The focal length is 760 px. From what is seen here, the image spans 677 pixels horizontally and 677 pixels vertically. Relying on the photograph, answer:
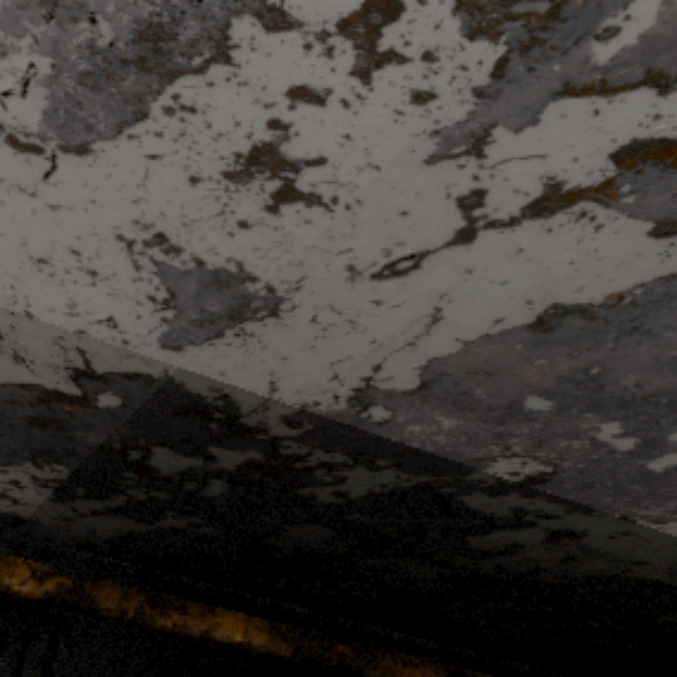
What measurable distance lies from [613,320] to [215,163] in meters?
2.71

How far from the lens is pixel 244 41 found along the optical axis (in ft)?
11.2

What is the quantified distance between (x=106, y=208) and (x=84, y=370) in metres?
2.51

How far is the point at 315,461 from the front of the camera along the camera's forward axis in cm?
800

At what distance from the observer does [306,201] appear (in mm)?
4348

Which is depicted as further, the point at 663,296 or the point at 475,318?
the point at 475,318

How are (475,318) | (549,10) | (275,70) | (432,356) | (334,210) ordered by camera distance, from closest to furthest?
(549,10), (275,70), (334,210), (475,318), (432,356)

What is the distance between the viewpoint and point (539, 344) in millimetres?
5511

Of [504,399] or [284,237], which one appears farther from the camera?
[504,399]

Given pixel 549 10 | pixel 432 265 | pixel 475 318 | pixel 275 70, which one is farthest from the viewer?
pixel 475 318

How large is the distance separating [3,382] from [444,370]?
4.19 metres

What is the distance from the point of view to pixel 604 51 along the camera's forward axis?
3416 millimetres

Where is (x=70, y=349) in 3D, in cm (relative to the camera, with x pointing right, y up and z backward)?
(-232, -10, -625)

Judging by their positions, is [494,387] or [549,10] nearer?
[549,10]

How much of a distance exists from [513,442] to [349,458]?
1653mm

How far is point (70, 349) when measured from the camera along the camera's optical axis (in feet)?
20.5

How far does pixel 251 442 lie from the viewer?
772 cm

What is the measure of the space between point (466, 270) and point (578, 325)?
3.07 ft

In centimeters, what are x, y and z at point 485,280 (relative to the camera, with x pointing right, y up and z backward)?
(84, 34, -489)

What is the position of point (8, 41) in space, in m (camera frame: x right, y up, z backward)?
(-1.57, 1.40, -3.46)

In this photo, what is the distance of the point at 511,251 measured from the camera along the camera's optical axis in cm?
463

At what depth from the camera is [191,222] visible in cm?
459

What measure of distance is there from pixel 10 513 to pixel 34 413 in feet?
17.1
